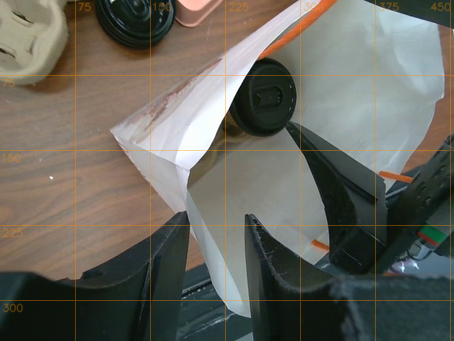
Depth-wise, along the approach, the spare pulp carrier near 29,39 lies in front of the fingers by 24.4 centimeters.
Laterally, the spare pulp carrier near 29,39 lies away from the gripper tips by 22.2 centimeters to the left.
